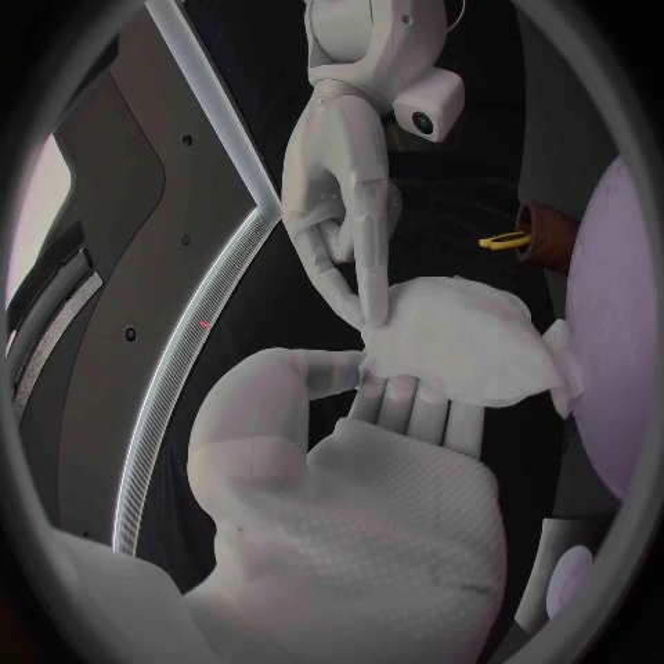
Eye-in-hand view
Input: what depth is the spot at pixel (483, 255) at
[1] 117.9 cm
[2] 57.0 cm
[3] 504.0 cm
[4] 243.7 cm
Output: [2]
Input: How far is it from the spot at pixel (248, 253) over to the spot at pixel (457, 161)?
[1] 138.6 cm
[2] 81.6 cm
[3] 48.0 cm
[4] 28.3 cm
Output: [1]
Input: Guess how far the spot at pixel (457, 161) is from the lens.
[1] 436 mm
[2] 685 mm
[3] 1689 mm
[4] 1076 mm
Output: [2]
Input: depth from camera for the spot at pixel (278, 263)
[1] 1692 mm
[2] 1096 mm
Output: [2]
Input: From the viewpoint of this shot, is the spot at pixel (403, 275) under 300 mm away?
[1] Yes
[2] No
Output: [2]
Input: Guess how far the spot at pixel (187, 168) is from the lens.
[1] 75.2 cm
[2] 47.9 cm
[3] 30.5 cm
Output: [1]
